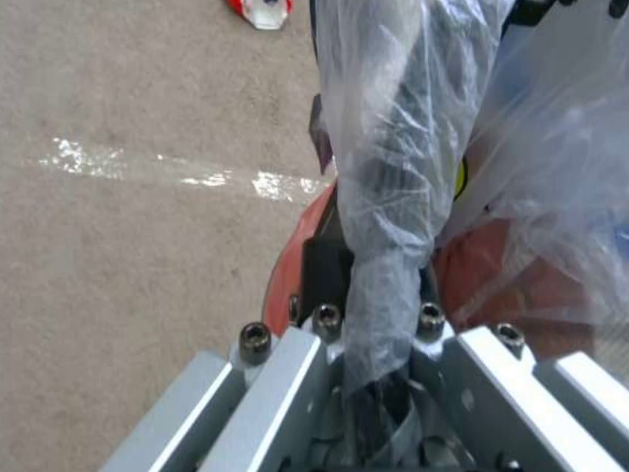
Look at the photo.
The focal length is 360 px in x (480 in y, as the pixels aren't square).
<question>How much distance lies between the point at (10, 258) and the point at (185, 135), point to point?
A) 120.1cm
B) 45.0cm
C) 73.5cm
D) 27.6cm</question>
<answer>D</answer>
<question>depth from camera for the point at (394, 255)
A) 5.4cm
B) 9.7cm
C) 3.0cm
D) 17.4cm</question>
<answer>B</answer>
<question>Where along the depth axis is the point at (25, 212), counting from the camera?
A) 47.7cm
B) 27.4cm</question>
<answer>A</answer>
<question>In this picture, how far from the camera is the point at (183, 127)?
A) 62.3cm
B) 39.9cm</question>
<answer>A</answer>
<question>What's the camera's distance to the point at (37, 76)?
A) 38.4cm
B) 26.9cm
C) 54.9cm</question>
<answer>C</answer>
